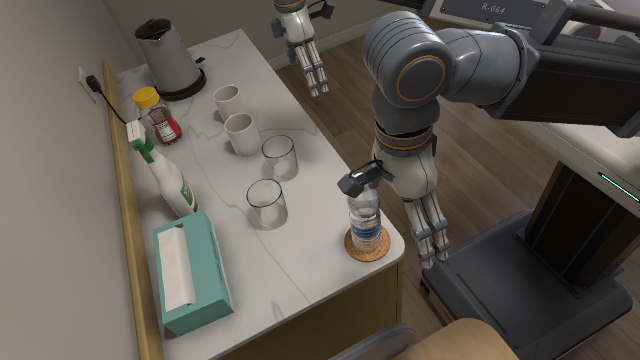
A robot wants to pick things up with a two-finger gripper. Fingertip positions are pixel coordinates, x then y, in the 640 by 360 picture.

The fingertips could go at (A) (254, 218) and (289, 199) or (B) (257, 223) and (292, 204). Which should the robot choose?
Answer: A

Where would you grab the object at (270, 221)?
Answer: [[251, 217], [289, 203]]

